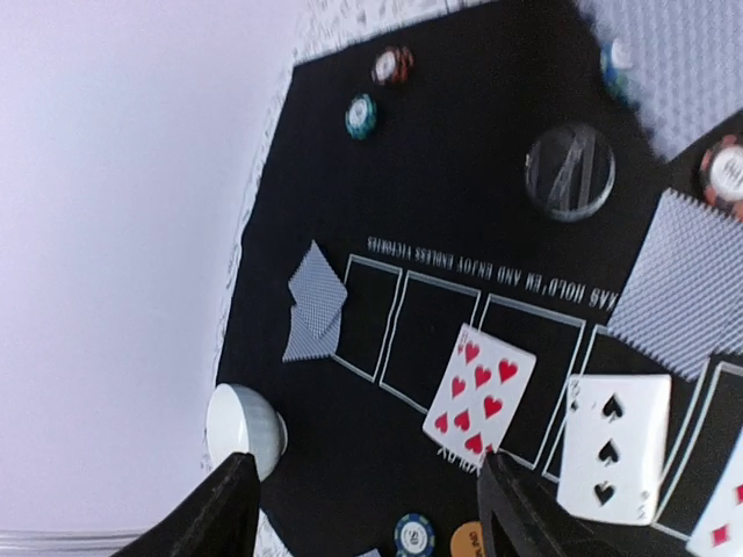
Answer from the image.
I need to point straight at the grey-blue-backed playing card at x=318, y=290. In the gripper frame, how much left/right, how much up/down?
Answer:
It's 5.0 centimetres left and 9.6 centimetres down.
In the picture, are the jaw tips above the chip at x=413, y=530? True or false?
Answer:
True.
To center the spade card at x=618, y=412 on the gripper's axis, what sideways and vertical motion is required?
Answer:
It's 13.5 centimetres right and 5.7 centimetres down.
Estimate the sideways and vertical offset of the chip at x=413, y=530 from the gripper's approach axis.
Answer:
Move the gripper 3.5 centimetres right and 20.3 centimetres down.
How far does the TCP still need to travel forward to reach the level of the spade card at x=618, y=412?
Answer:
The spade card at x=618, y=412: 6.5 centimetres.
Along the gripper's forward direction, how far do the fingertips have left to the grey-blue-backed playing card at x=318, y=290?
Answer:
Around 28.2 centimetres to go.
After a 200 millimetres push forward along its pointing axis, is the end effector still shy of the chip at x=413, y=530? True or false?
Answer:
False.
